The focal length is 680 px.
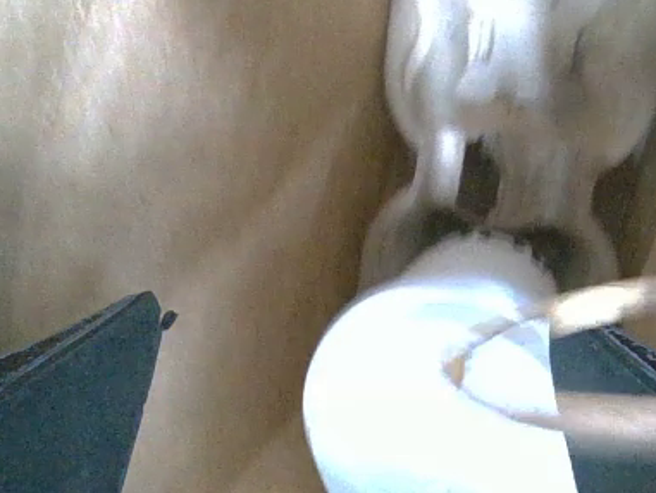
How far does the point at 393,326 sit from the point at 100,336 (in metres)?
0.079

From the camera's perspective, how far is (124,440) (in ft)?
0.441

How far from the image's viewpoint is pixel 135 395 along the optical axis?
141mm

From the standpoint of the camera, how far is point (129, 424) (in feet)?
0.452

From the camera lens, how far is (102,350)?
12.4cm

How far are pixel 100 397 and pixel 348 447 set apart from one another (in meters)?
0.081

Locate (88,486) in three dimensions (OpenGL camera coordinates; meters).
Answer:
(-0.041, -0.041, -0.119)

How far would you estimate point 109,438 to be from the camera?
0.416 feet

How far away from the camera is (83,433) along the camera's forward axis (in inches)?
4.57

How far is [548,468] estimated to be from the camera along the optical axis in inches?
6.59

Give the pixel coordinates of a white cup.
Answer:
(434,450)

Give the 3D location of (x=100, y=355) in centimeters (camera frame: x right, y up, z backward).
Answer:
(-4.0, -1.9, -12.3)

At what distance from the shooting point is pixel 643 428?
94mm
